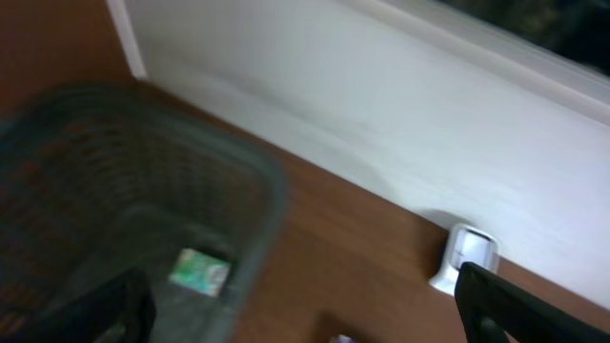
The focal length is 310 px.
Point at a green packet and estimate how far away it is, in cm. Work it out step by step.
Pixel: (200, 272)
Edges: (176, 263), (224, 281)
Span in the image = √((224 − 176)² + (281 − 263)²) = 51 px
Physical span ≈ 8.1 cm
Depth = focal length × physical span ÷ span in the image = 310 × 8.1 ÷ 51 = 49.2 cm
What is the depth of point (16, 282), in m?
0.40
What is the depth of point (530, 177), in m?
0.50
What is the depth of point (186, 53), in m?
0.62
